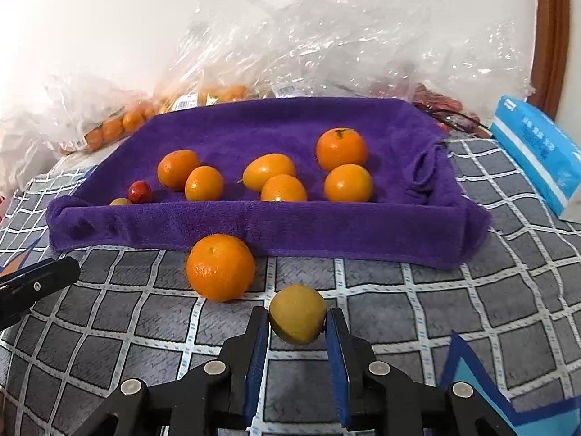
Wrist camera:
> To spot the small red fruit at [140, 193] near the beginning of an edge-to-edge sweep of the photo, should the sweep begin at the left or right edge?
left
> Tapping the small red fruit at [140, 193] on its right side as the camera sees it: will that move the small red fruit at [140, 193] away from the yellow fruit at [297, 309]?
yes
